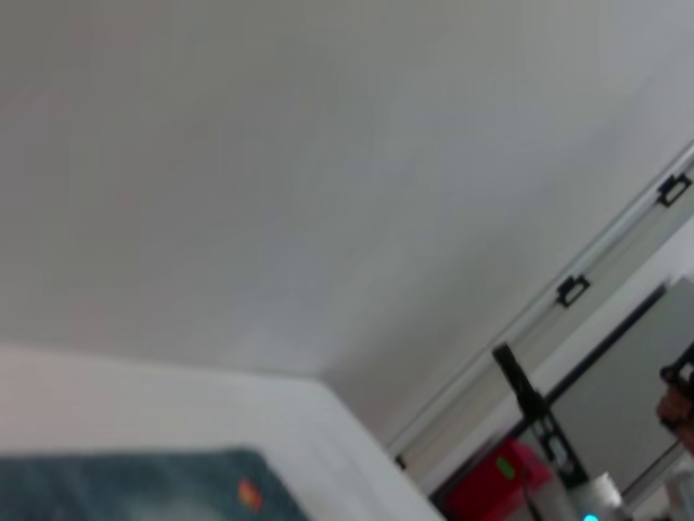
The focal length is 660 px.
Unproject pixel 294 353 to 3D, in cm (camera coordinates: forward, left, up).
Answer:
(81.7, 5.6, -10.9)

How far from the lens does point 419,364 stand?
44.97 inches

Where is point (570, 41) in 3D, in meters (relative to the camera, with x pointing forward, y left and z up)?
(0.746, -0.258, 0.249)

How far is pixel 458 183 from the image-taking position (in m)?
0.80

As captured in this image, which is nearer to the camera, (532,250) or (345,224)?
(345,224)

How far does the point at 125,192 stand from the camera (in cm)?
47.2

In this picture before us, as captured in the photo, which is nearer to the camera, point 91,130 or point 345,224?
point 91,130

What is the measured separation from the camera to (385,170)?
677 millimetres

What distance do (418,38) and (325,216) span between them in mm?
191

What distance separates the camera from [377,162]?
65.8 cm

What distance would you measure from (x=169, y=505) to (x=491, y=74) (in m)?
0.51

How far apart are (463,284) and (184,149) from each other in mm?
635

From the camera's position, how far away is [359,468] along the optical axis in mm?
764

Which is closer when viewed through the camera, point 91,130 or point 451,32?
point 91,130

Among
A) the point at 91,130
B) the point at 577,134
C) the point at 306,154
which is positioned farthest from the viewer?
the point at 577,134

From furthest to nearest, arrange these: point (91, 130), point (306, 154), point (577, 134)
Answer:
point (577, 134), point (306, 154), point (91, 130)

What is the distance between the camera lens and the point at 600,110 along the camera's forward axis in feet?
3.05

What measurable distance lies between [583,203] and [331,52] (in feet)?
2.50

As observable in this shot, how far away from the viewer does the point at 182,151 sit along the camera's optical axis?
483mm

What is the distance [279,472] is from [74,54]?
1.314 feet

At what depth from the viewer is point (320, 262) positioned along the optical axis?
0.72 m

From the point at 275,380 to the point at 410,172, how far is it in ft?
0.97

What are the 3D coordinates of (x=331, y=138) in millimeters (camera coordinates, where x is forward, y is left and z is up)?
(586, 7, 112)
